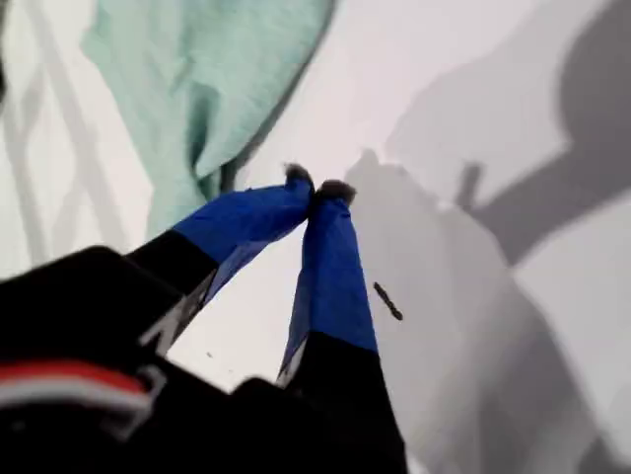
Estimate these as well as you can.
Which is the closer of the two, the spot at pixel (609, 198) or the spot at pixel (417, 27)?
The spot at pixel (609, 198) is closest.

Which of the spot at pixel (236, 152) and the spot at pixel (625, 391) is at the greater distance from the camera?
The spot at pixel (236, 152).

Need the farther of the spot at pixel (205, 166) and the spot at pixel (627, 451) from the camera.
That's the spot at pixel (205, 166).

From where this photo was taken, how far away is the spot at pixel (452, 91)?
Close to 182 mm.

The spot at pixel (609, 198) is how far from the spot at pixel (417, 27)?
Just about 96 mm.

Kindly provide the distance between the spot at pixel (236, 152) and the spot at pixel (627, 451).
About 200 mm apart.

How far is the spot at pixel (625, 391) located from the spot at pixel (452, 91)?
Estimated: 115 mm.

